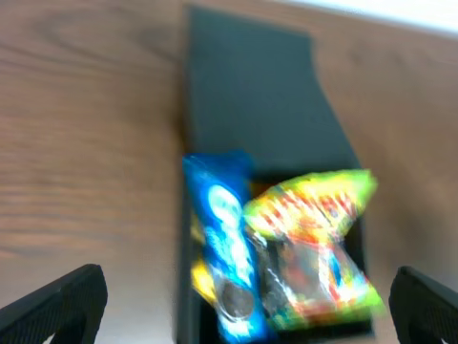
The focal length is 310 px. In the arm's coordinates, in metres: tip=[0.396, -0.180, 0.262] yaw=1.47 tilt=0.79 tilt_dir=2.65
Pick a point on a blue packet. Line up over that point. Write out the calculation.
Blue packet: at (217, 172)
Spot straight below the gripper: (155, 262)
Gap right in the image ≈ 0.035 m
Gap up in the image ≈ 0.078 m
Image right, in the arm's axes = (cos(yaw), sin(yaw)) = (cos(1.47), sin(1.47)) = (0.101, 0.995)
Image up, in the arm's axes = (-sin(yaw), cos(yaw)) = (-0.995, 0.101)
Move = gap right × image right + gap up × image up = 0.035 × (0.101, 0.995) + 0.078 × (-0.995, 0.101) = (-0.074, 0.043) m
Target = tip + move = (0.396, -0.180) + (-0.074, 0.043) = (0.322, -0.137) m
Length of the move = √((-0.074)² + 0.043²) = 0.086 m
Lined up to begin with (within 0.02 m)? 0.086 ≥ 0.02, so no
